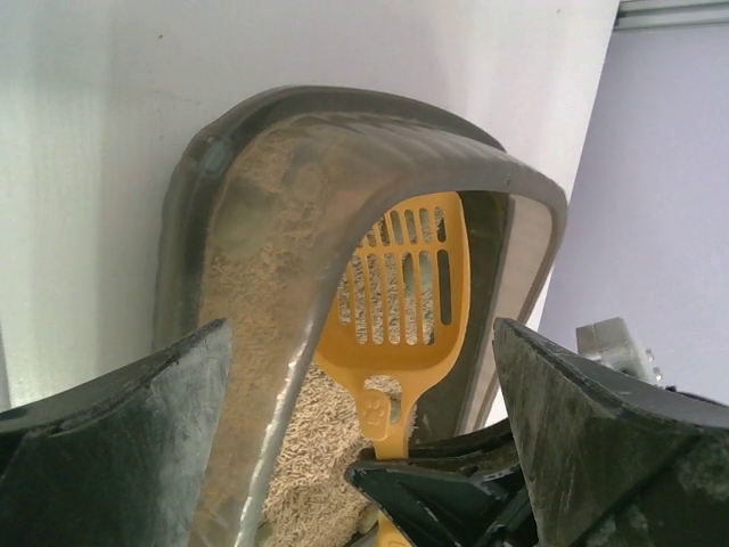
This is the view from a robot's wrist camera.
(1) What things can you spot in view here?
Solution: I can see a slotted scoop, a grey plastic litter box, tan pellets, a black gripper and a pale surface.
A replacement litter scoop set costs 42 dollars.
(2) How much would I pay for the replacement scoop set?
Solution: The replacement scoop set costs 42 dollars.
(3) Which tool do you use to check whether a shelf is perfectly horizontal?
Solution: A spirit level.
(4) Relative to where the hand is now, is the scoop @ column 393, row 348 left or right?
Solution: right
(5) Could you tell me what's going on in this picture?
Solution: A black gripper is holding a yellow-orange slotted scoop inside a grey plastic litter box filled with tan pellets.
